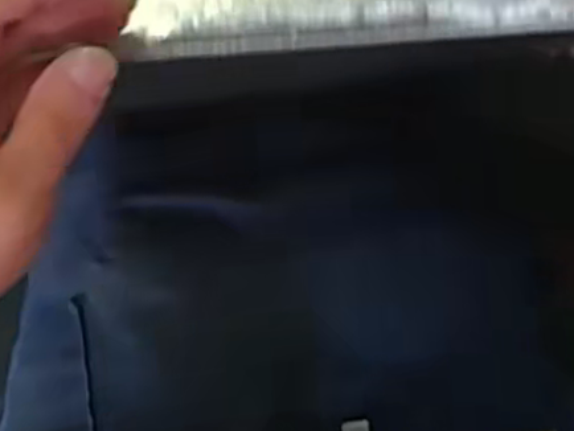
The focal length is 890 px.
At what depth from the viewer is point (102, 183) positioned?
1.960ft

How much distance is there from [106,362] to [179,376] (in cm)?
5.0

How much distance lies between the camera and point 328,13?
397mm

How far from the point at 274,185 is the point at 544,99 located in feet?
2.416

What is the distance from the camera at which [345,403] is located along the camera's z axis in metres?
0.649

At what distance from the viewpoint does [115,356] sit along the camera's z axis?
0.582m

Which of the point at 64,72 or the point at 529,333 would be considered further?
the point at 529,333

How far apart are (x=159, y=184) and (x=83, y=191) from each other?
5.1 cm

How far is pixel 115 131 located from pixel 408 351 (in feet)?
0.848

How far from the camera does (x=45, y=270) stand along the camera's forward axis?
23.74 inches

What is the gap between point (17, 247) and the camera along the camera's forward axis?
0.313 metres

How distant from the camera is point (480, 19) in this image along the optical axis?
1.300ft

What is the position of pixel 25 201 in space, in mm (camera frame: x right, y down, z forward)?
(-88, -5, 312)

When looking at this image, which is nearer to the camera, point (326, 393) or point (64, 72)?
point (64, 72)

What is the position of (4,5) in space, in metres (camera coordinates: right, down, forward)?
(-0.099, -0.074, 0.319)

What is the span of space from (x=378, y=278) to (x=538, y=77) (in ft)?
2.313

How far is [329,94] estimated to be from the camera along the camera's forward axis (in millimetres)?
636

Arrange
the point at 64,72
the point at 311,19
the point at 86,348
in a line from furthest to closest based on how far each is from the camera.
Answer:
1. the point at 86,348
2. the point at 311,19
3. the point at 64,72

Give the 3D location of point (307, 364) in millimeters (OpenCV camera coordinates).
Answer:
(15, 105, 645)

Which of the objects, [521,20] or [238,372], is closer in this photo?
[521,20]

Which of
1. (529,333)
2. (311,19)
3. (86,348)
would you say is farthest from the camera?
(529,333)

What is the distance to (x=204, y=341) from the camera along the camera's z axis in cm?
61.4

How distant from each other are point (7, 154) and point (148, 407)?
0.307m
